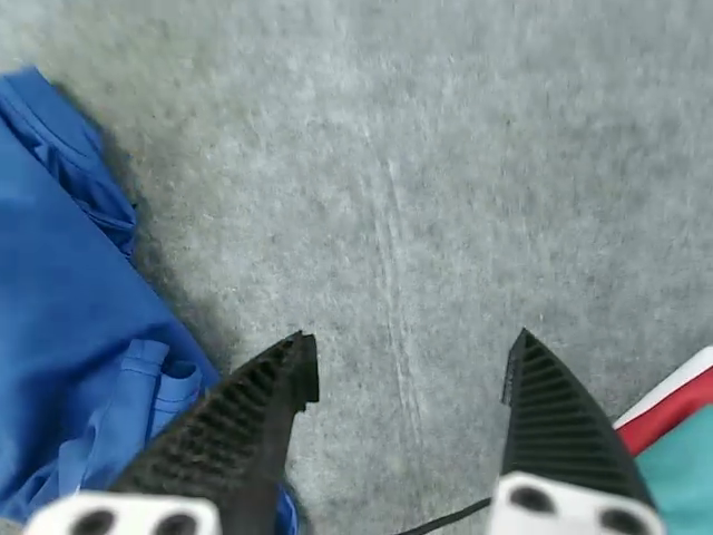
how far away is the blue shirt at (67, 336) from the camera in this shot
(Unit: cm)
25.9
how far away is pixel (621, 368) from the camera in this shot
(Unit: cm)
28.1
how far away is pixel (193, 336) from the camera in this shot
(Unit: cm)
28.9
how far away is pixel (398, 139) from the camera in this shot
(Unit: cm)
27.6
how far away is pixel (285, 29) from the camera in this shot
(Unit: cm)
27.4
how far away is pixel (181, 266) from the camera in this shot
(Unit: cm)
28.7
